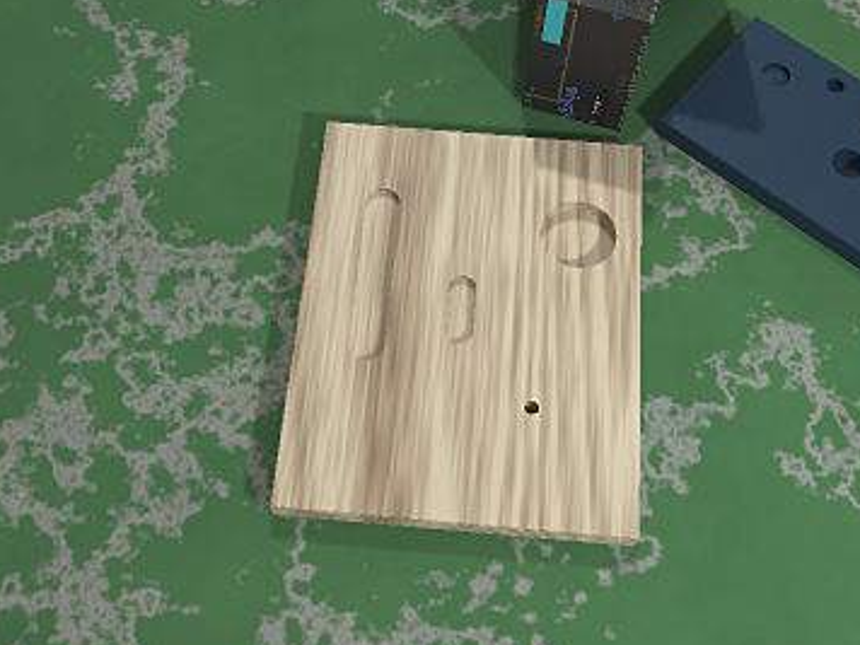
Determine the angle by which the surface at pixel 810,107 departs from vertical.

90°

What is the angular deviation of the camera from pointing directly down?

26°

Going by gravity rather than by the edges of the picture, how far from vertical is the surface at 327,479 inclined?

90°

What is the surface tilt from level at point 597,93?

90°

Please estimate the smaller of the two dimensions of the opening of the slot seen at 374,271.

0.7 inches

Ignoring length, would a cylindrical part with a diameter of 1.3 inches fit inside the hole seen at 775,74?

no

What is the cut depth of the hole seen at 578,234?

0.3 inches

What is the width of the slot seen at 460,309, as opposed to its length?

0.5 inches

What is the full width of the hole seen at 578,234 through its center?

1.5 inches

